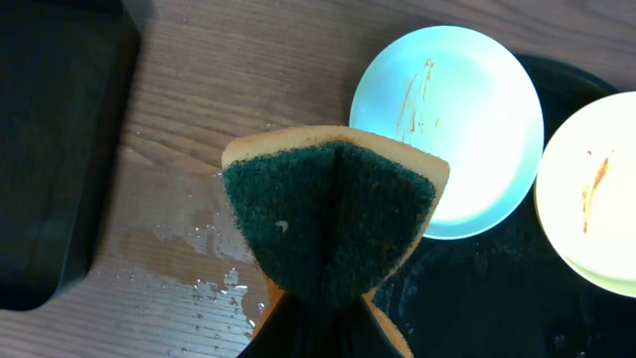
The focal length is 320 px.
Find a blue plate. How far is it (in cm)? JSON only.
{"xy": [457, 119], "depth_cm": 30.3}
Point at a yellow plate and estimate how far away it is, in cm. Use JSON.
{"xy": [596, 200], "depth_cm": 30.7}
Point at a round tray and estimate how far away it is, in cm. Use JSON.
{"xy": [477, 299], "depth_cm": 29.9}
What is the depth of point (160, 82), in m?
0.30
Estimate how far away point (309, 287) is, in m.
0.07
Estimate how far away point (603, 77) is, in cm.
33.7
